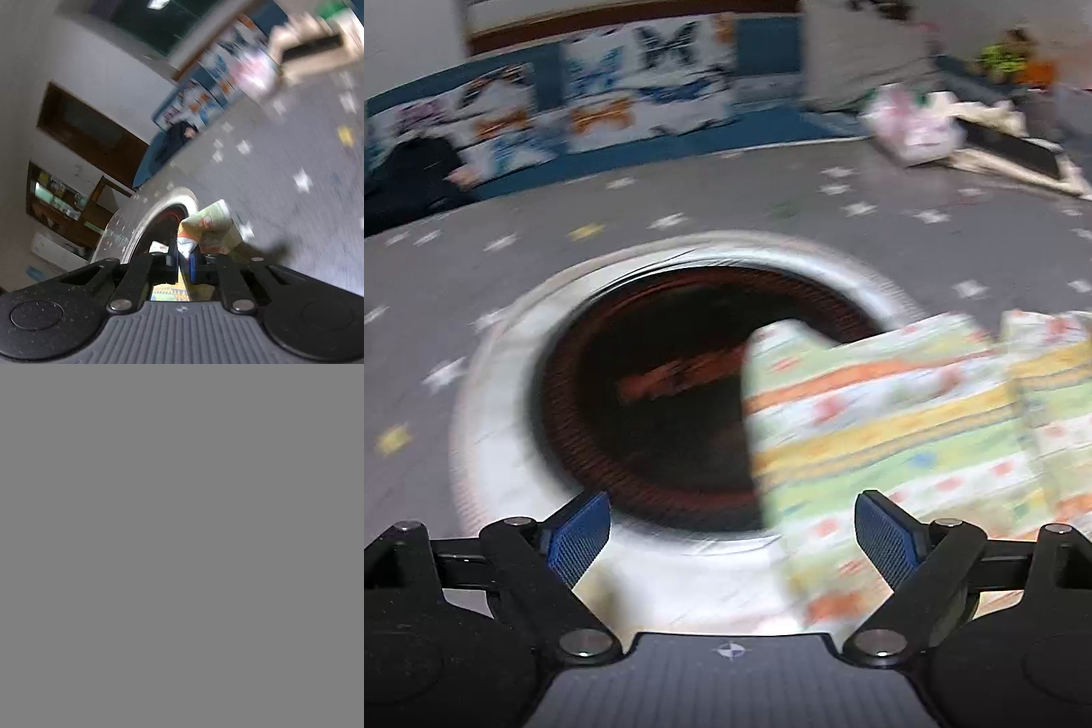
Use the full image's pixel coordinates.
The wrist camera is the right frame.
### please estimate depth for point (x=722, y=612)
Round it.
Point (x=722, y=612) sits about 20 centimeters away.

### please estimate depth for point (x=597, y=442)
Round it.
Point (x=597, y=442) sits about 27 centimeters away.

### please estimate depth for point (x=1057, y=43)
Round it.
Point (x=1057, y=43) sits about 134 centimeters away.

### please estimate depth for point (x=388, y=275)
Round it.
Point (x=388, y=275) sits about 42 centimeters away.

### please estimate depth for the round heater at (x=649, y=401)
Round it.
The round heater at (x=649, y=401) sits about 30 centimeters away.

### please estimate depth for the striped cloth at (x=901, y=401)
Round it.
The striped cloth at (x=901, y=401) sits about 28 centimeters away.

